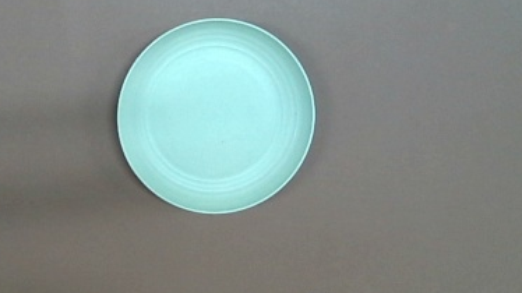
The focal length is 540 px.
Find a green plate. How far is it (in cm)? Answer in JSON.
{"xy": [217, 116], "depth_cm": 62.7}
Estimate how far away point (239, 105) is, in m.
0.626
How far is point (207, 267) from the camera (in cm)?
66.0
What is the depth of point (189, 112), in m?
0.625
